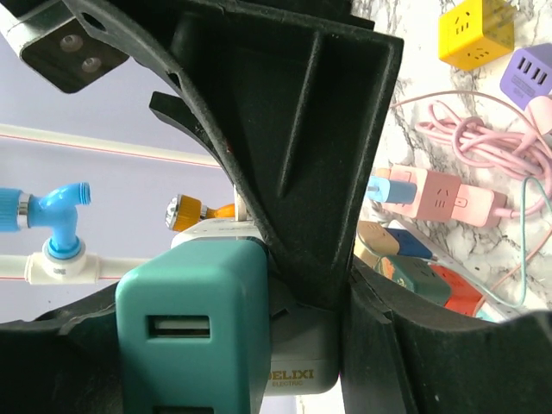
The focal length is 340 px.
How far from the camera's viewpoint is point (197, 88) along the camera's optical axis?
0.326 ft

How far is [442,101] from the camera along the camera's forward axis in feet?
1.574

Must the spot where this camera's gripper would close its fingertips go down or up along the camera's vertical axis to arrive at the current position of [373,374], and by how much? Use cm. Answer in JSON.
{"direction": "down", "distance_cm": 2.2}

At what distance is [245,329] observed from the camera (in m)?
0.068

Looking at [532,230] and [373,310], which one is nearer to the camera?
[373,310]

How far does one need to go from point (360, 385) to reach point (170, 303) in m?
0.062

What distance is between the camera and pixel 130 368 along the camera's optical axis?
0.216ft

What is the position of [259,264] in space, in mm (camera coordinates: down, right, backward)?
(14, -5, -91)

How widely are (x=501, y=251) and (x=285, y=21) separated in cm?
39.8

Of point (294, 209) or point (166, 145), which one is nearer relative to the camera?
point (294, 209)

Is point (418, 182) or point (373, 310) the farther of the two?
point (418, 182)

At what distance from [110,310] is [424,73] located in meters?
0.559

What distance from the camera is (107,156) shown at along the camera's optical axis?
2.346 ft

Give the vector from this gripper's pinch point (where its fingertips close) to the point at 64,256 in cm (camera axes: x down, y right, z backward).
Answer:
(2.6, -20.6, -18.3)

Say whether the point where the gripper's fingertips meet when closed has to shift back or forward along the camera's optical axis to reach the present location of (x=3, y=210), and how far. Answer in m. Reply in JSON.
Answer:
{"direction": "forward", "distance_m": 0.119}

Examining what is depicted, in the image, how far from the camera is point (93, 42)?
0.509ft

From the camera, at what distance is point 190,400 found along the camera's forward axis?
0.213 feet

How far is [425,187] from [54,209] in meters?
0.377

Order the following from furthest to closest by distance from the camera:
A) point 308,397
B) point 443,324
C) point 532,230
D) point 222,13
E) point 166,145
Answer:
point 166,145
point 308,397
point 532,230
point 222,13
point 443,324

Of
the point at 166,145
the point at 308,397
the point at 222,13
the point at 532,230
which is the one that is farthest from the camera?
the point at 166,145

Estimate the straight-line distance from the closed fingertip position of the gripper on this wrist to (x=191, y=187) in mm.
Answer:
666

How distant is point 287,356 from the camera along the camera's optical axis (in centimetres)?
10.1

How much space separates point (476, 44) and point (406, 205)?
20.2cm

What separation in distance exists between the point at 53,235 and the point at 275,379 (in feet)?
0.996

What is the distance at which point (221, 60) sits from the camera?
10.1 cm

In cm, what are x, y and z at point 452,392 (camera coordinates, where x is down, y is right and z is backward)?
(2.9, 2.8, -5.4)

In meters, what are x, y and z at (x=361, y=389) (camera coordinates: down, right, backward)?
(0.050, 0.024, -0.095)
